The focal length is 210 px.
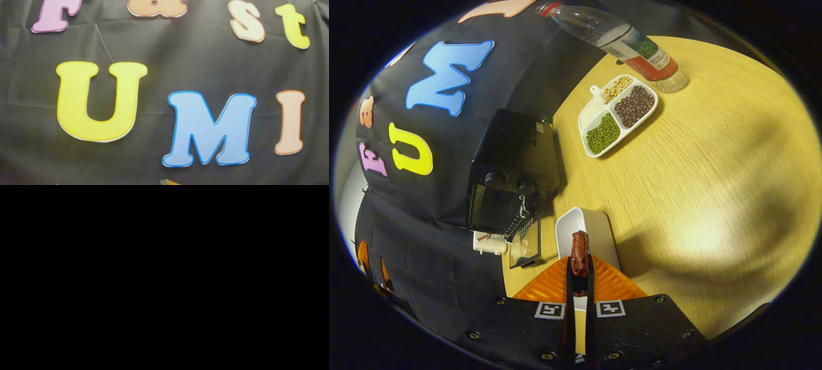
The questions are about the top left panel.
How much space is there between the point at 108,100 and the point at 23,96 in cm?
36.0

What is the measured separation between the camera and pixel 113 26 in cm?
76.4

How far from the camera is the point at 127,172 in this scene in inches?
26.46

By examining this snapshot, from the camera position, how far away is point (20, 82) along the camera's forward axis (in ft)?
2.208

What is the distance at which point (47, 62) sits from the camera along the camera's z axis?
705 millimetres

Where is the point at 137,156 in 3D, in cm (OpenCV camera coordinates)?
(-8.9, 25.9, 68.5)

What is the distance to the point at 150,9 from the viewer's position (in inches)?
31.08

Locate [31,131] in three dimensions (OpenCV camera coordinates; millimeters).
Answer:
(-508, 176, 644)

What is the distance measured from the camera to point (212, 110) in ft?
2.467

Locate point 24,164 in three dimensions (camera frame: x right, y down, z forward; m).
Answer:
(-0.543, 0.341, 0.618)

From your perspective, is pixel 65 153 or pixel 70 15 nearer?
pixel 65 153

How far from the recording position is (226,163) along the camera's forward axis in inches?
28.30

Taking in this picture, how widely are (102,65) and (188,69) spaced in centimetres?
32.9

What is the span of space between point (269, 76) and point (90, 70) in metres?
0.750

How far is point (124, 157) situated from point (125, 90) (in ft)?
0.910

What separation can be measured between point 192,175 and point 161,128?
0.243 meters

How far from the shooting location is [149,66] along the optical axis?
747mm

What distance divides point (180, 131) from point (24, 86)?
0.654m

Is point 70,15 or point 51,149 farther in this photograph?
point 70,15

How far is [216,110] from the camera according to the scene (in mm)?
754

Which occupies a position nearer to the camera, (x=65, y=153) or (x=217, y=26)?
(x=65, y=153)
